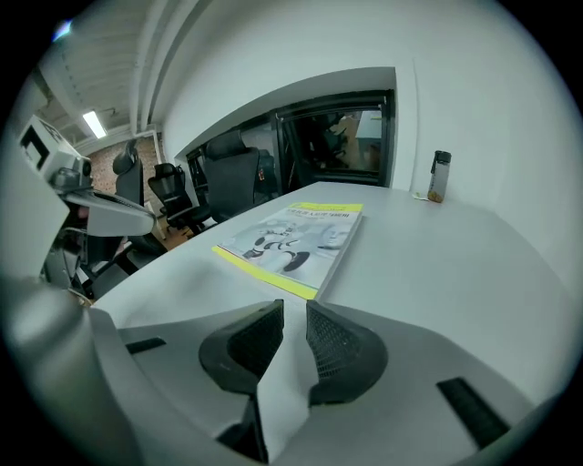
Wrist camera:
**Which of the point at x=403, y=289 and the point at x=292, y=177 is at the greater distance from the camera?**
the point at x=292, y=177

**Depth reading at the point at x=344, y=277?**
approximately 15.2 cm

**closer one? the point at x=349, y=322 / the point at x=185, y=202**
the point at x=349, y=322

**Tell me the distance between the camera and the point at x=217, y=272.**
approximately 17.9 cm

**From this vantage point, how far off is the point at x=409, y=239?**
approximately 19.8 cm

